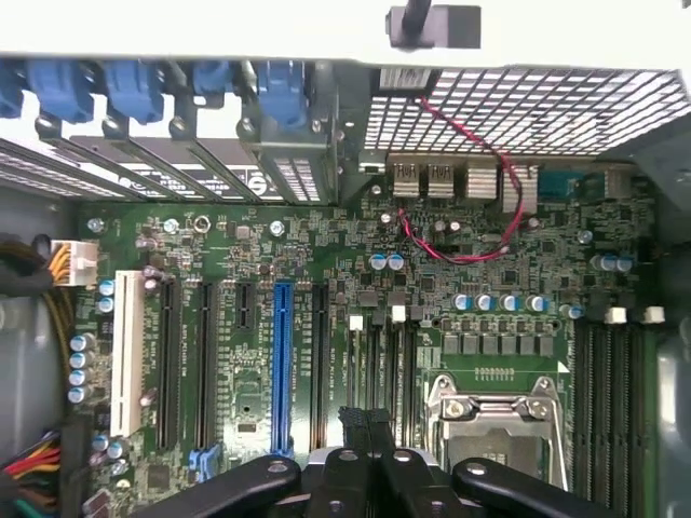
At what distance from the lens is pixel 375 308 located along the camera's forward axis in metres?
0.235

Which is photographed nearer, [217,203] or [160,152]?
[160,152]

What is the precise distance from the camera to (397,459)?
10.2cm

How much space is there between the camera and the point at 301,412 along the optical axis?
9.25 inches

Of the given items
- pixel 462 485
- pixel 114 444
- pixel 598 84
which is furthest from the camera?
pixel 114 444

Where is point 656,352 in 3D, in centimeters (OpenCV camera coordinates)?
(17.6, 5.0, 23.7)

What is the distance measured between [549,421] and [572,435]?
0.068 feet

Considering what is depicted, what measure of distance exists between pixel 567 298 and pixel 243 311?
0.589 ft

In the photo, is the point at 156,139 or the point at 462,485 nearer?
the point at 462,485

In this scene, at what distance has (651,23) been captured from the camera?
8.7cm

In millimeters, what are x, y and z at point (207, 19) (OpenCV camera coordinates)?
(-28, -50, 87)

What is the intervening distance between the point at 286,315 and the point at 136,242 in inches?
3.52

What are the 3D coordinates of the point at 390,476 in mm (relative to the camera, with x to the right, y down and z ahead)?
(10, 47, 93)

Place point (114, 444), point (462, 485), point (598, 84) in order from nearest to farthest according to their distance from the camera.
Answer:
1. point (462, 485)
2. point (598, 84)
3. point (114, 444)

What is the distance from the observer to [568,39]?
87 millimetres

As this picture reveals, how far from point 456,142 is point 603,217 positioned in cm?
11.4

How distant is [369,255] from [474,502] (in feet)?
0.523

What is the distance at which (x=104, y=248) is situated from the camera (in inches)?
9.34

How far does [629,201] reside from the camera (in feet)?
0.790

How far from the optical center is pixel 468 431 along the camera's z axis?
0.228 metres

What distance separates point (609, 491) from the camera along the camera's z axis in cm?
23.4

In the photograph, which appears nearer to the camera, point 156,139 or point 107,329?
point 156,139

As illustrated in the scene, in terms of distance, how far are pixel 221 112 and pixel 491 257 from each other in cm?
16.0
